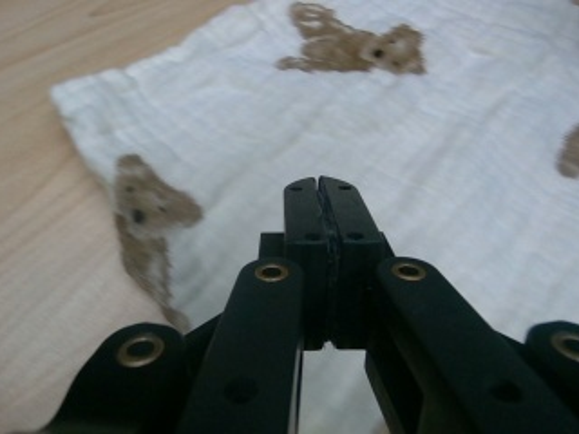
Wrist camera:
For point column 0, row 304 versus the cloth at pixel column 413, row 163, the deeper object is the cloth at pixel column 413, row 163.
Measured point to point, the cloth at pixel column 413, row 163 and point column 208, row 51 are 115 mm apart.
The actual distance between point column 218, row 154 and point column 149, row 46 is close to 73 mm.
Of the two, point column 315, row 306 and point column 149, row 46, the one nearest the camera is point column 315, row 306.
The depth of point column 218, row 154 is 171 mm.
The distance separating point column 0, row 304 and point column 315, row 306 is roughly 118 mm.
